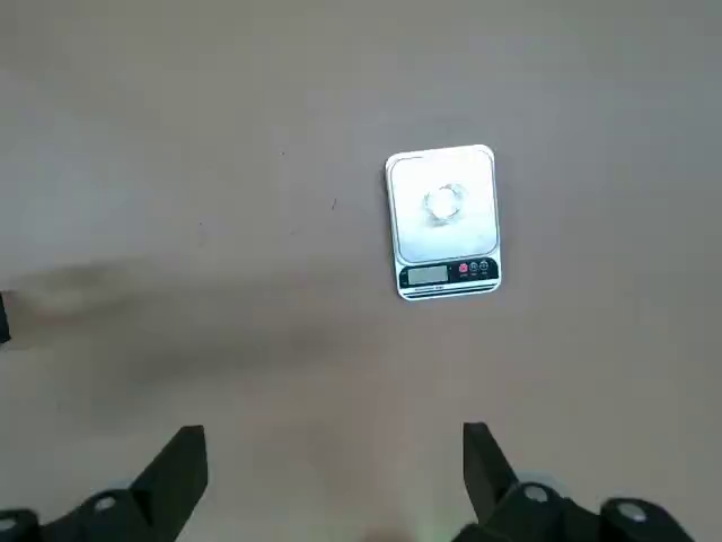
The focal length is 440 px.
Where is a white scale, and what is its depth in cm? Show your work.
Location: (442, 191)
Endpoints: (438, 149), (452, 294)
Size in the image = √((452 - 438)² + (294 - 149)²) = 146 px
True size ≈ 20.0 cm
Distance from the camera = focal length × true size / size in the image = 440 × 20.0 / 146 = 60.3 cm
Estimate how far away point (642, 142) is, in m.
0.60
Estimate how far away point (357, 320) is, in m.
0.64
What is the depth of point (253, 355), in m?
0.65
